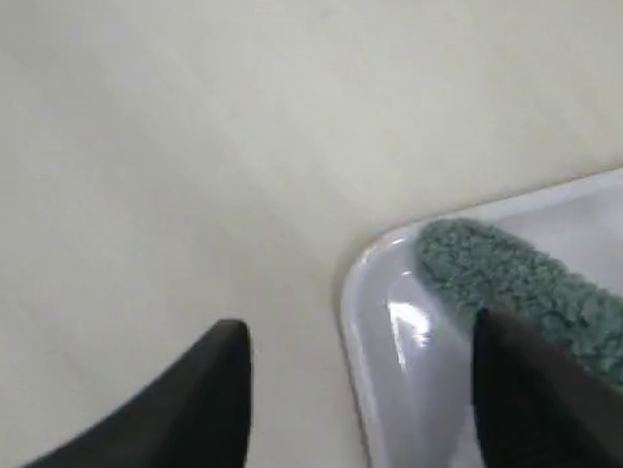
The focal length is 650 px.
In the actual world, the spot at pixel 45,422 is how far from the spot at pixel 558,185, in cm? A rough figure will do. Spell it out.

Twenty-two centimetres.

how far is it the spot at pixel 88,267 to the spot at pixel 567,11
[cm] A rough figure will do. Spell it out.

Twenty-two centimetres.

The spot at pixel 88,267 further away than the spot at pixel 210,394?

Yes.

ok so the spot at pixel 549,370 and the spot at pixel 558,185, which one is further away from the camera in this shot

The spot at pixel 558,185.

